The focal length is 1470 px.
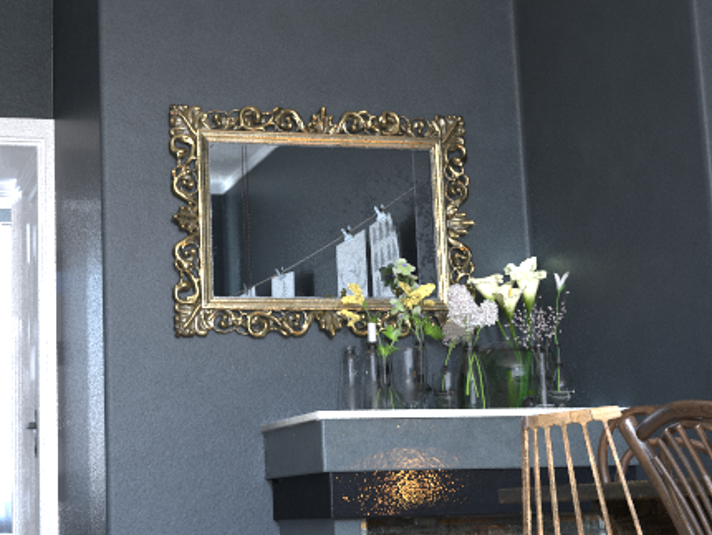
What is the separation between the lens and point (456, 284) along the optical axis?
464 cm

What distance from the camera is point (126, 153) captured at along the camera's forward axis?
4.75m

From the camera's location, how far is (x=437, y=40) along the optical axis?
17.1 feet

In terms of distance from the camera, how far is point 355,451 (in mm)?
4202

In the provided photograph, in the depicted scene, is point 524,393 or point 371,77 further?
point 371,77

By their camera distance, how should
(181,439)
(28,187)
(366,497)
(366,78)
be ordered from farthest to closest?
(28,187), (366,78), (181,439), (366,497)

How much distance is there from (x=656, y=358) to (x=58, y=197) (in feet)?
8.02

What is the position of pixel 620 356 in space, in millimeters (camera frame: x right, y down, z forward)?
(801, 272, 4599)

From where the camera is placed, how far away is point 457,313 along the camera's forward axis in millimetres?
4616

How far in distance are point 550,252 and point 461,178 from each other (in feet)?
1.31

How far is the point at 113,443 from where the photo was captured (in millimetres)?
4576

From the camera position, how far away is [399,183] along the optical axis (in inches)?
198

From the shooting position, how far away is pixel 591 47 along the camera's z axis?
478cm

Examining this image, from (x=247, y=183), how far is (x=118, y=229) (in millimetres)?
462

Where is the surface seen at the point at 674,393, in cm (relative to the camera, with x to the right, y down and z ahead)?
(90, 36, 431)

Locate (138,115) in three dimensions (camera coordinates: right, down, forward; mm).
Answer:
(-716, -502, 4788)

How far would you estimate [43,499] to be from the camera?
5.57 m

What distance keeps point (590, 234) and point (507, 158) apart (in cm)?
55

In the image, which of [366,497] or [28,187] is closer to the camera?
[366,497]

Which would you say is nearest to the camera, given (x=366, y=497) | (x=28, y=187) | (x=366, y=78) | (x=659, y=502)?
(x=659, y=502)

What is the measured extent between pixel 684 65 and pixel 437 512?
145cm

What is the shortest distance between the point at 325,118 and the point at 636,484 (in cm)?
255

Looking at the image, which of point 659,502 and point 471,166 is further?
point 471,166
